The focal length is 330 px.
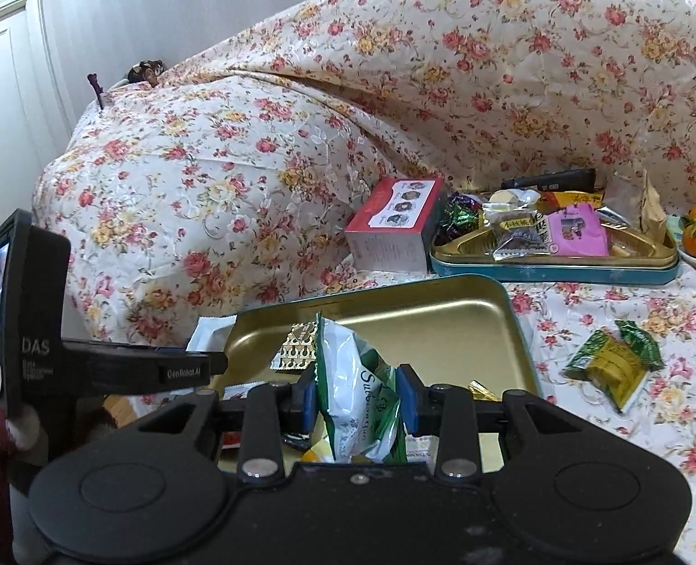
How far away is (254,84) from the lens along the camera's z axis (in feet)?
1.491

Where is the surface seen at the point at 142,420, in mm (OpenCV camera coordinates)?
(-51, 33, 67)

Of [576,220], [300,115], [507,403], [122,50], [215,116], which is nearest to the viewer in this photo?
[507,403]

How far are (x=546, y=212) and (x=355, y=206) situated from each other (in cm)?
25.5

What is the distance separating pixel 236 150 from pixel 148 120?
0.502 feet

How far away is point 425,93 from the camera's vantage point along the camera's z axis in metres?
0.396

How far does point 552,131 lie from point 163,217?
482 millimetres

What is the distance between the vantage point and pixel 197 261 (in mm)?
317

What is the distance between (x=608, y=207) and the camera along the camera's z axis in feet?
0.991

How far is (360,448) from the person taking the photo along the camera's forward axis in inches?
4.40

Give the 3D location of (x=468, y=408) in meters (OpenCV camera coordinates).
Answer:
(0.030, 0.032, 0.077)

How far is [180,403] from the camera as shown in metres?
0.079

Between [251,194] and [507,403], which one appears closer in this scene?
[507,403]

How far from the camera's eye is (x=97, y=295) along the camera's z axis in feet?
0.904

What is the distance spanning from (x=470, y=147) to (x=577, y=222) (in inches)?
8.72

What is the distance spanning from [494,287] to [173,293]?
30.9 centimetres

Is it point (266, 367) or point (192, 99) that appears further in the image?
point (192, 99)

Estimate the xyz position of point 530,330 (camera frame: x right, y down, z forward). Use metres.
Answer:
(0.165, 0.043, 0.274)

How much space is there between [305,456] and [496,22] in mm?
489

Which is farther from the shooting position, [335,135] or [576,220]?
[335,135]

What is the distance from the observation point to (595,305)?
25.5cm

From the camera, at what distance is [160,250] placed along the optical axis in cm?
30.3

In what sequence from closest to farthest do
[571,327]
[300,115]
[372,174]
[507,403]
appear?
[507,403]
[571,327]
[300,115]
[372,174]
